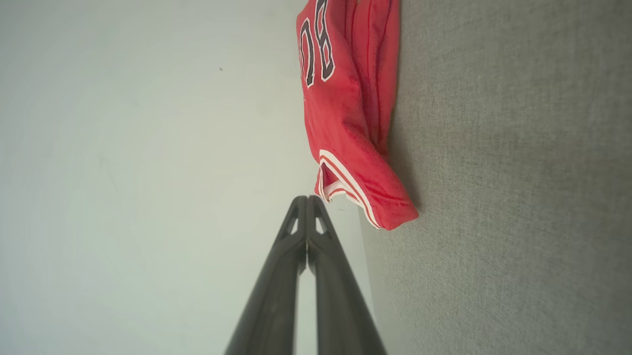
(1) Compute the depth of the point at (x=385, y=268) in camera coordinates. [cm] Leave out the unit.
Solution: 30.7
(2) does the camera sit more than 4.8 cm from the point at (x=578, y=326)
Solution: yes
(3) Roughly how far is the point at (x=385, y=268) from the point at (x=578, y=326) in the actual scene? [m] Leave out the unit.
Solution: 0.211
